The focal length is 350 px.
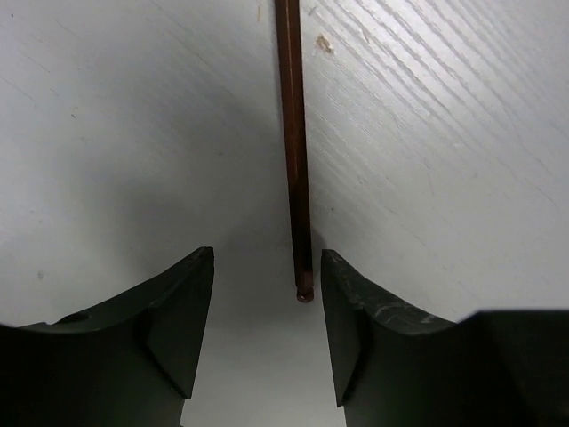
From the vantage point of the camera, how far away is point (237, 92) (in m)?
0.127

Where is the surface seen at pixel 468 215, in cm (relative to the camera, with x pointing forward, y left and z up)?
(14.3, -7.9, 0.0)

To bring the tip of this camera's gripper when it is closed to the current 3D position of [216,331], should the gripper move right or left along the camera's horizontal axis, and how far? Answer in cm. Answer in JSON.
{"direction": "left", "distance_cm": 2.6}

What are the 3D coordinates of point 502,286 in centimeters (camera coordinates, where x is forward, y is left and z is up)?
(15.7, -10.2, -3.1)

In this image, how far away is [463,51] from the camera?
11.8 centimetres

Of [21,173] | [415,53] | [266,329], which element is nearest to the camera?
[415,53]

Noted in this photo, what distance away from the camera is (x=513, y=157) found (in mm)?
132

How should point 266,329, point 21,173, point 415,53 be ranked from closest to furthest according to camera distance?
1. point 415,53
2. point 21,173
3. point 266,329

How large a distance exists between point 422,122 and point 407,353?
10.4 cm

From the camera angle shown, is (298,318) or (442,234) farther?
(298,318)

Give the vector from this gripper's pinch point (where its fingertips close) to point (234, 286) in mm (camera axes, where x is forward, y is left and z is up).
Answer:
(14, 15, -16)

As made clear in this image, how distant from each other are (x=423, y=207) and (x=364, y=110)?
0.047 meters

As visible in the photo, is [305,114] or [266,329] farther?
[266,329]

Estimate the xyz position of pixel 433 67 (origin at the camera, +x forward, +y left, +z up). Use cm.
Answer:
(12.1, -5.4, 5.2)

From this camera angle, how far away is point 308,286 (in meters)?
0.157

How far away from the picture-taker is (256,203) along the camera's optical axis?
0.145 metres

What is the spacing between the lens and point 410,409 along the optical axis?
0.055 meters

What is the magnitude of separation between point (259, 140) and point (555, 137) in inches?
4.35

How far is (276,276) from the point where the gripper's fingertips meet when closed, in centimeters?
1.5

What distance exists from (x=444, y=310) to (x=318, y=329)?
0.060 meters

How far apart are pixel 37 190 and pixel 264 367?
137 mm

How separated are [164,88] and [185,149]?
23mm

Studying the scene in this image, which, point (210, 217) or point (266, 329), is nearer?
point (210, 217)

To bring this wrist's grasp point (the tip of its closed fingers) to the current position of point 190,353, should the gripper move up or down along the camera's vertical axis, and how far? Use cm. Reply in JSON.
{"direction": "down", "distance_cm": 2.8}

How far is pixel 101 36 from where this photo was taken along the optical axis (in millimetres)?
121

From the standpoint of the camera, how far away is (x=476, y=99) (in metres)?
0.124

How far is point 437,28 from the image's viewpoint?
116 mm
